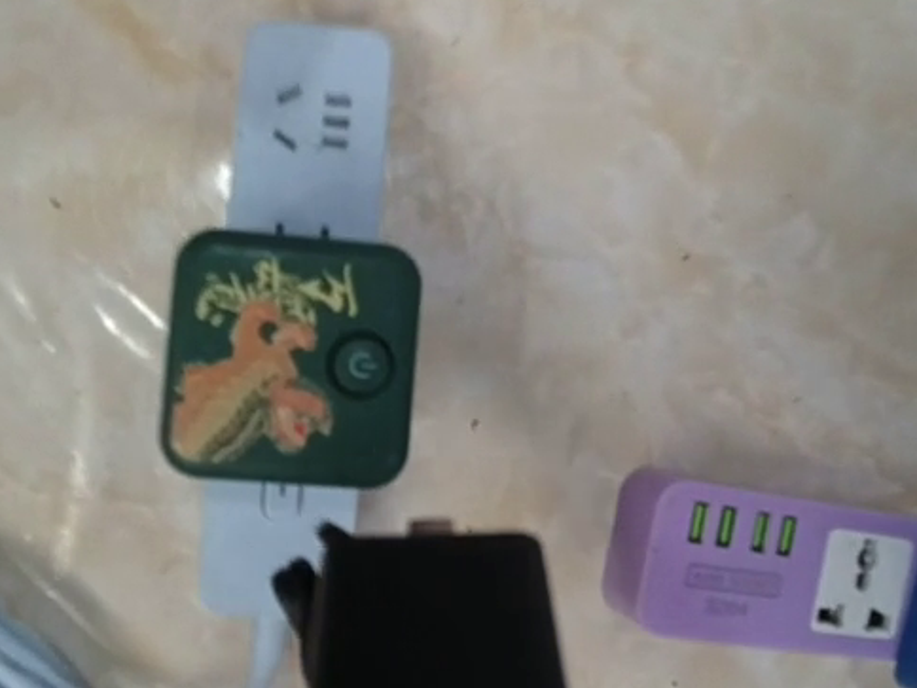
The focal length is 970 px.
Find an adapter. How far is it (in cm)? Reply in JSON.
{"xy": [711, 561], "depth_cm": 28.4}
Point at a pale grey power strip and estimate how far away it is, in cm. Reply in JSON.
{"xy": [311, 131], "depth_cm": 27.4}
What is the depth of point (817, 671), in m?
0.322
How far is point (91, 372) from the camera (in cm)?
28.8
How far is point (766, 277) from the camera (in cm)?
32.3
